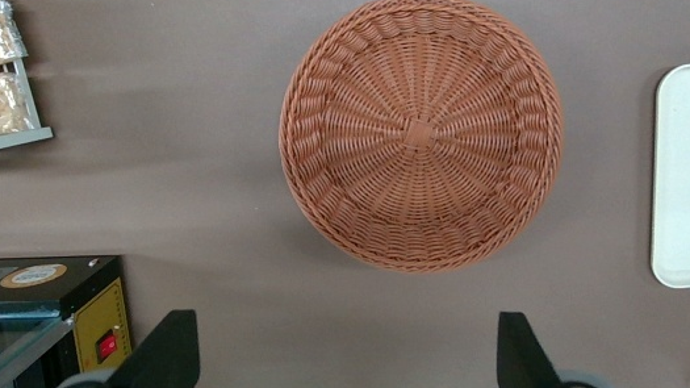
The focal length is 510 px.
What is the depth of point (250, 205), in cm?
59.7
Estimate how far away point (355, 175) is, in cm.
57.9
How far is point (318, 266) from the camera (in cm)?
61.1
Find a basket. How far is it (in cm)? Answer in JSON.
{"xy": [419, 136], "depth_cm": 56.8}
